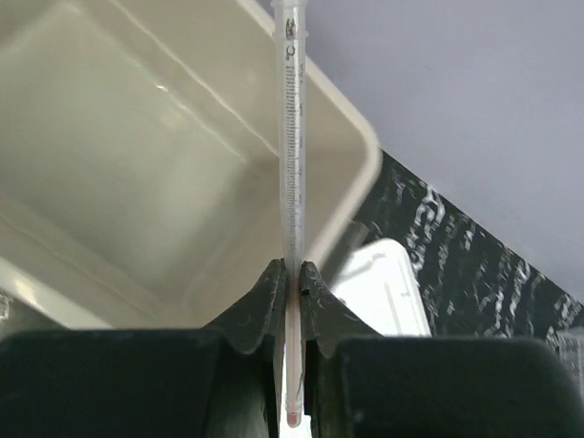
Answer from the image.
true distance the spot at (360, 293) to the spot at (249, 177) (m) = 0.180
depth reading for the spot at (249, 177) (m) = 0.378
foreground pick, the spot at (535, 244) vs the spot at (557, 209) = spot at (557, 209)
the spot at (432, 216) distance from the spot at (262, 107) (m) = 0.295
